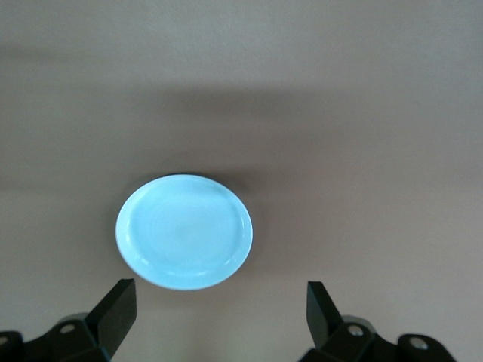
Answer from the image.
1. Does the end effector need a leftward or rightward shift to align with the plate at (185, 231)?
left
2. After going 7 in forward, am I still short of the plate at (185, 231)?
yes
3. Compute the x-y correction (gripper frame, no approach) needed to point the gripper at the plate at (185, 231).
left 2.8 in, then down 1.6 in
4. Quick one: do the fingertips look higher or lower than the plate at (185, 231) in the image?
lower
